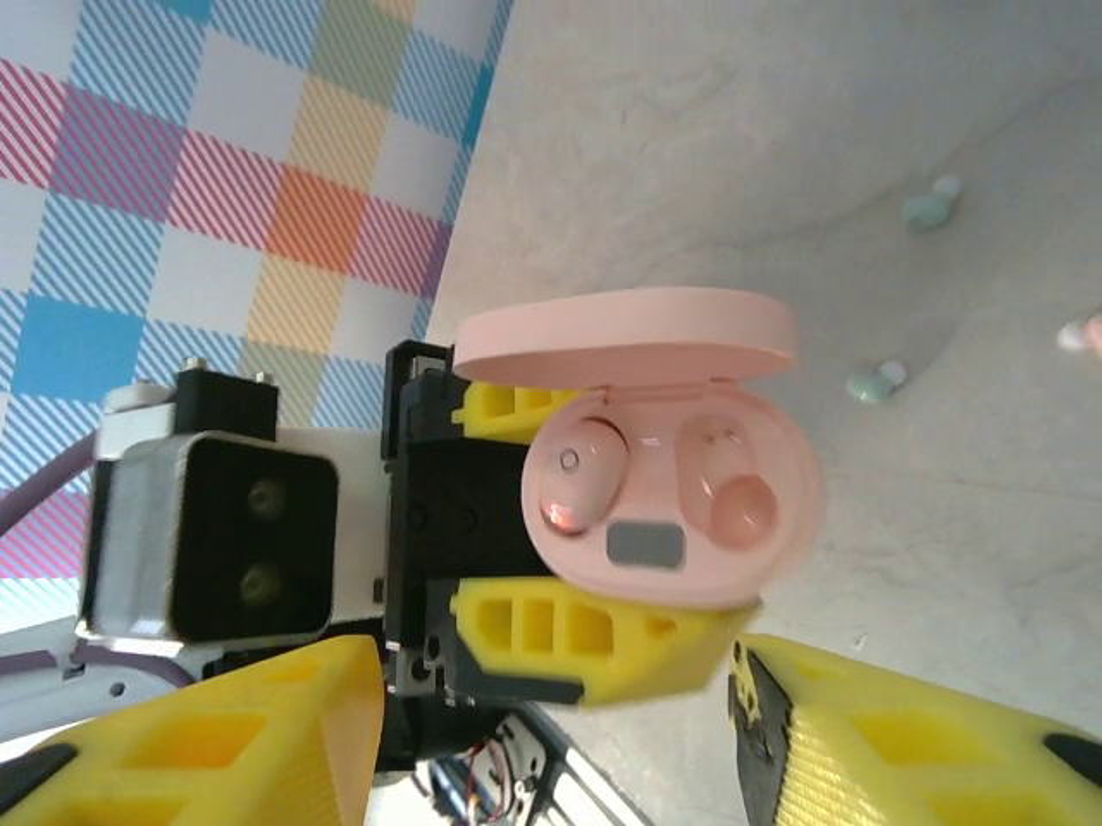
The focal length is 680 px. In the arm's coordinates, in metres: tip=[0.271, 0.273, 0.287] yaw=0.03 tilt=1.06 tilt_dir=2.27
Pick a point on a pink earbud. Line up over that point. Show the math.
Pink earbud: pixel (588, 460)
Going straight down, the gripper lands at: (1071, 630)
Gap right in the image ≈ -0.015 m
Gap up in the image ≈ 0.035 m
Image right, in the arm's axes = (cos(yaw), sin(yaw)) = (cos(0.03), sin(0.03)) = (1.000, 0.030)
Image up, in the arm's axes = (-sin(yaw), cos(yaw)) = (-0.030, 1.000)
Move = gap right × image right + gap up × image up = -0.015 × (1.000, 0.030) + 0.035 × (-0.030, 1.000) = (-0.016, 0.035) m
New position = tip + move = (0.271, 0.273) + (-0.016, 0.035) = (0.255, 0.308) m
Length of the move = √((-0.016)² + 0.035²) = 0.038 m
Lined up already (within 0.02 m)? 0.038 ≥ 0.02, so no
